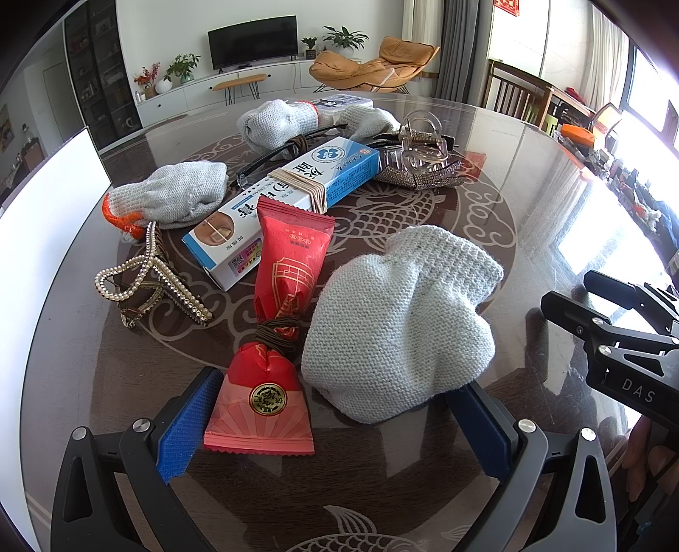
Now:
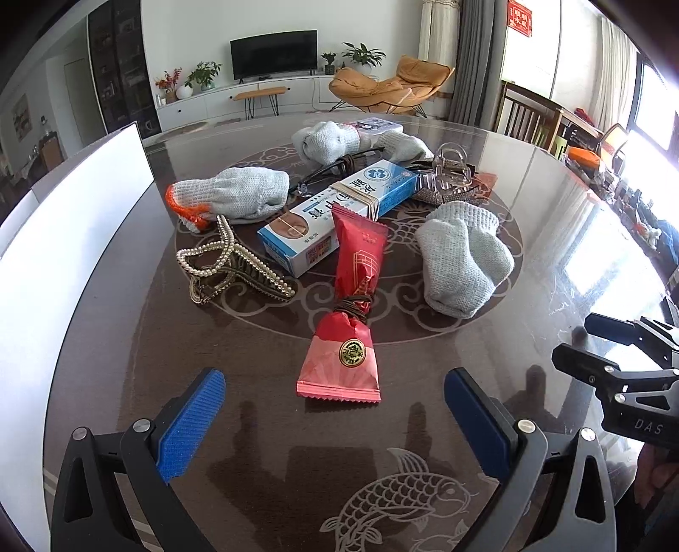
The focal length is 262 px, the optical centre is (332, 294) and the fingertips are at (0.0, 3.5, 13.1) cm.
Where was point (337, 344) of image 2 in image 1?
[245, 390]
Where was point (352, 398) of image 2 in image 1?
[274, 451]
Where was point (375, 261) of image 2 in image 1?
[305, 271]
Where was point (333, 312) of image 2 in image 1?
[248, 344]
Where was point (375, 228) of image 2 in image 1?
[314, 223]
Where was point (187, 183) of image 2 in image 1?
[122, 189]
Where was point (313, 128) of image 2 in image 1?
[257, 109]
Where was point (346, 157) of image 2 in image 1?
[298, 138]
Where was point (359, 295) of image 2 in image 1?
[282, 319]
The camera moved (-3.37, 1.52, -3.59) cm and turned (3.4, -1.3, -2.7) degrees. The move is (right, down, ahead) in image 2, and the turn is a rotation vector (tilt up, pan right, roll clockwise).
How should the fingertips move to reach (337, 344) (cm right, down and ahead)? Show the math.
Match in image 1: (245, 390)
Lens distortion: small
Corrected for the turn = (245, 390) rotated by (-3.4, 1.3, 2.7) degrees = (245, 403)
Shift in x = 245 - 337 = -92 px
Pixels from centre = 245 - 332 = -87 px
Depth = (focal length * move right - pixels from centre * move ahead) / shift = (262 * (-3.37) - (-87) * (-3.59)) / (-92) = (-882.94 - 312.33) / (-92) = -1195.27 / (-92) = 13.0 cm
Right of the camera = (x - centre x) * depth / focal length = (337 - 332) * 13.0 / 262 = 0.2 cm
Down from the camera = (y - centre y) * depth / focal length = (344 - 294) * 13.0 / 262 = 2.5 cm
Offset = (right, down, depth) - fingertips = (0.2, 2.5, 13.0) - (0.0, 3.5, 13.1) = (0.2, -1.0, -0.1) cm
Between the fingers? yes
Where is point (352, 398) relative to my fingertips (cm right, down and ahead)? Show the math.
Match in image 1: (274, 451)
Lens distortion: too large to triangulate
Depth ~ 12.1 cm
Right of the camera ~ 1.0 cm
Down from the camera ~ 5.1 cm
Offset = (right, down, depth) - fingertips = (1.0, 5.1, 12.1) - (0.0, 3.5, 13.1) = (1.0, 1.6, -1.0) cm
Between the fingers? maybe
